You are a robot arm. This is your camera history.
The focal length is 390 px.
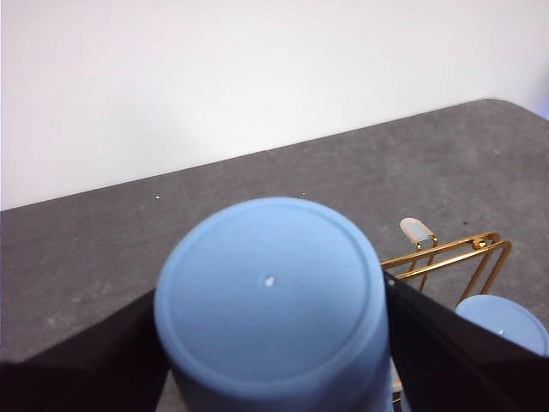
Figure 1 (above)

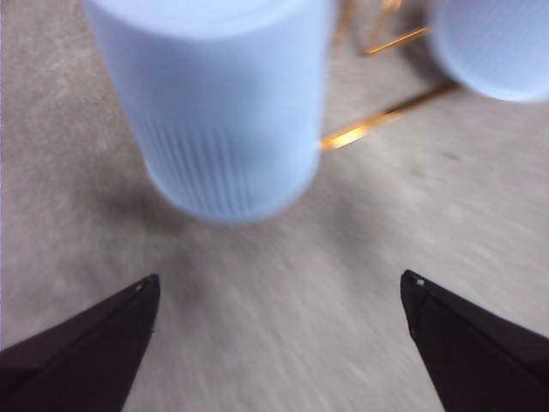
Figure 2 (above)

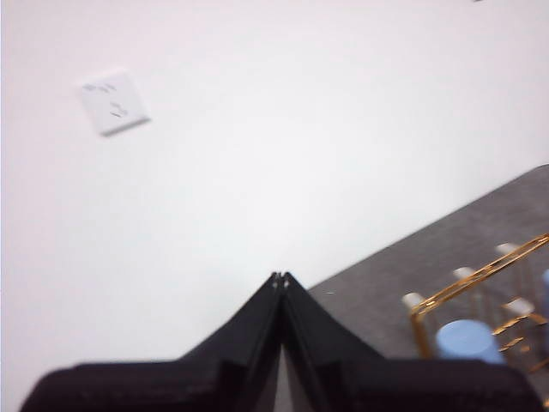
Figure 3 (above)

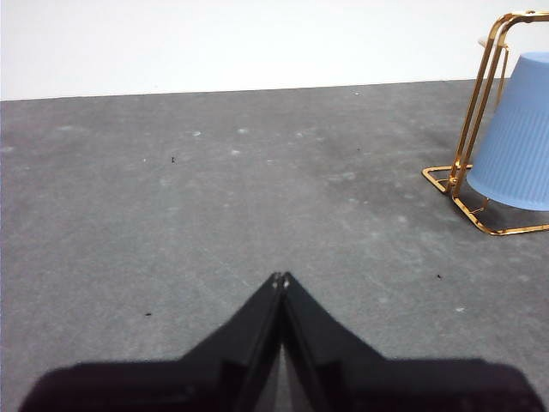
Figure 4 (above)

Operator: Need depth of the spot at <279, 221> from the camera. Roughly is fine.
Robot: ~37cm.
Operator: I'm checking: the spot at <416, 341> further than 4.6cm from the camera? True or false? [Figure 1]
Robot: True.
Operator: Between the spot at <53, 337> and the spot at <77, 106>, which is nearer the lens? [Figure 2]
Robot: The spot at <53, 337>.
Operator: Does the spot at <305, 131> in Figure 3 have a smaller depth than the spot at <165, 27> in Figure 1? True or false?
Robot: False.
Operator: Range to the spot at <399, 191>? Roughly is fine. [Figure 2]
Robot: ~23cm.
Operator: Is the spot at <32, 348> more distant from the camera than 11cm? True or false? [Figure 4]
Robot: True.
